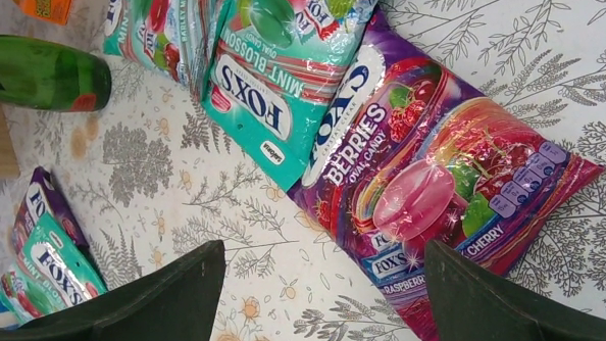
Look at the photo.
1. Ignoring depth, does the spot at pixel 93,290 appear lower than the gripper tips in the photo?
yes
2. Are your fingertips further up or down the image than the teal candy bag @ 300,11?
down
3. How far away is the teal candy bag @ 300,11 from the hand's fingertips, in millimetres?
162
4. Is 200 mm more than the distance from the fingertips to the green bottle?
no
